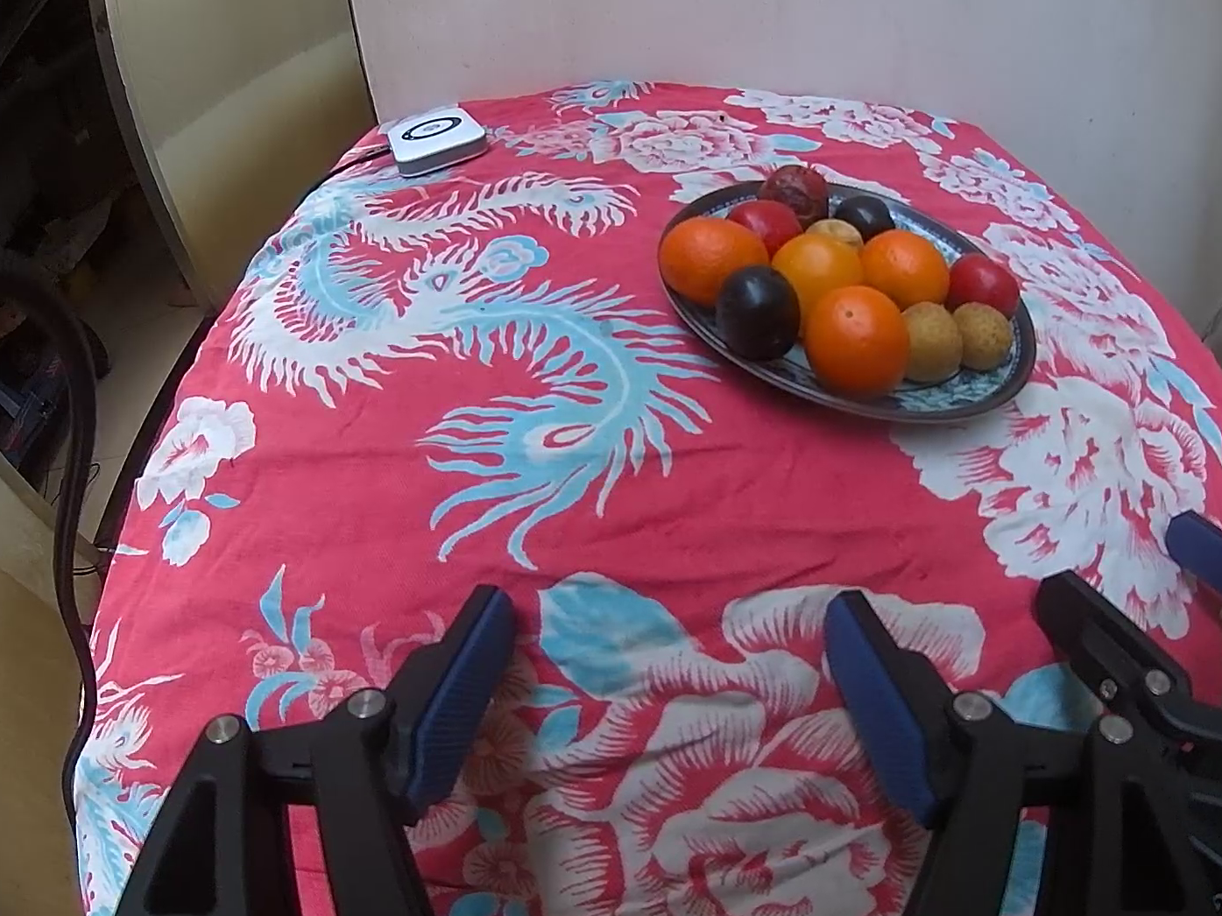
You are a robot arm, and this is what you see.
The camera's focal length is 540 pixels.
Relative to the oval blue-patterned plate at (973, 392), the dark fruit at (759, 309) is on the left in the image.
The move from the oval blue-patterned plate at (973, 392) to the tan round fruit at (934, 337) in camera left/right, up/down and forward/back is 1.9cm left, 1.5cm up and 0.8cm back.
